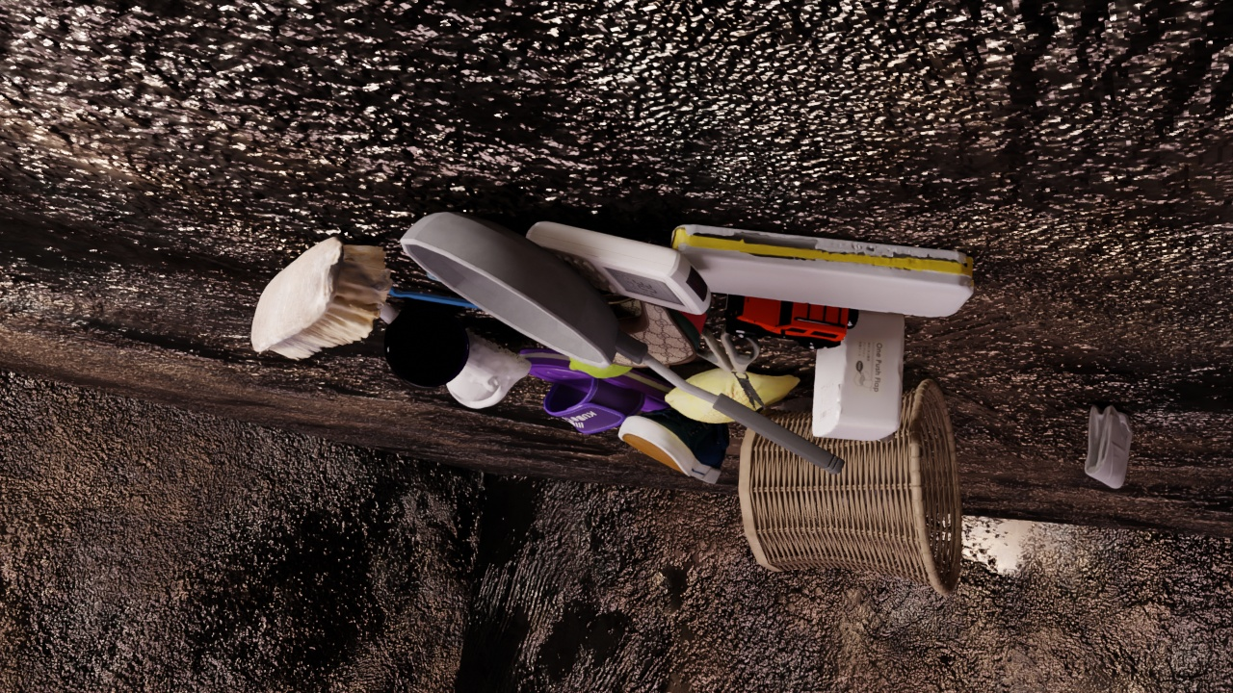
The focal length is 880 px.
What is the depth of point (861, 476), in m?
1.15
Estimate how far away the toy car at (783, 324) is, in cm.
68.5
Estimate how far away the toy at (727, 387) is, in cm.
105.8
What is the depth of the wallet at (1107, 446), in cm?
100.2
